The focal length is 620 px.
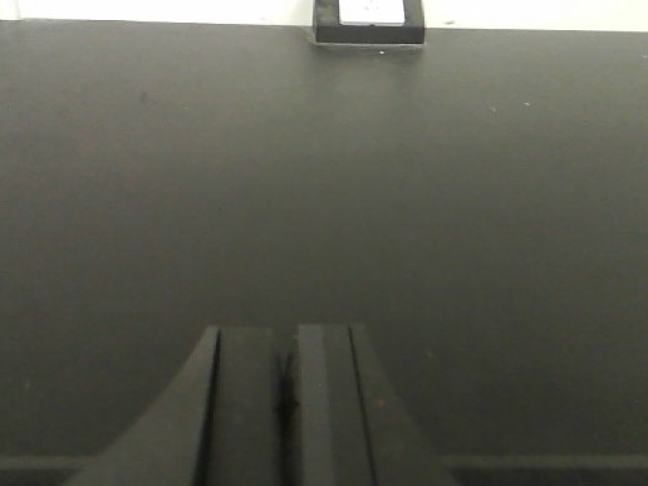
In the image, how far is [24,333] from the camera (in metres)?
0.32

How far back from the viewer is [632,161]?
0.56 meters

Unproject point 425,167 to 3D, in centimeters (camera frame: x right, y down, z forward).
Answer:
(8.4, -6.3, 51.9)

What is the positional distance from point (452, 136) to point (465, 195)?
123mm

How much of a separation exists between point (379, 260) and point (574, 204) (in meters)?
0.18

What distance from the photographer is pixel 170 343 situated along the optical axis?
1.056 ft

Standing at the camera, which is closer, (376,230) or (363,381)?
(363,381)

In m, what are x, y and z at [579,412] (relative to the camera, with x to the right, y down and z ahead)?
(0.120, 0.079, 0.307)

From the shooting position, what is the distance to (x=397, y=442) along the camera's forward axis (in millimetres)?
86

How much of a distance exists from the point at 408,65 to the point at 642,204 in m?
0.36

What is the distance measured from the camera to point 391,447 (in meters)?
0.09

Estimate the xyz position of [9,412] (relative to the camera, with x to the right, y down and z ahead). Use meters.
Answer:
(-0.142, 0.077, 0.278)

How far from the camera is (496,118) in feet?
2.08

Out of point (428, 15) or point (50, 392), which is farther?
point (428, 15)

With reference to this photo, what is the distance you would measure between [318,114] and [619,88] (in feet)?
1.20

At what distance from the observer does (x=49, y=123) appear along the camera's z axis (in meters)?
0.56

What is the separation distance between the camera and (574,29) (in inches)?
37.65

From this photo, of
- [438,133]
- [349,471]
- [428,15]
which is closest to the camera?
[349,471]

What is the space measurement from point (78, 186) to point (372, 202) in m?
0.22

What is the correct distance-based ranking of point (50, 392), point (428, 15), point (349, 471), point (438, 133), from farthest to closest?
point (428, 15) > point (438, 133) > point (50, 392) > point (349, 471)

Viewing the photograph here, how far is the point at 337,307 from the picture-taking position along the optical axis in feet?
1.17

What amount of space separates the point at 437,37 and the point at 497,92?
22.4 centimetres

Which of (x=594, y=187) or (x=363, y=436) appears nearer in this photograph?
(x=363, y=436)
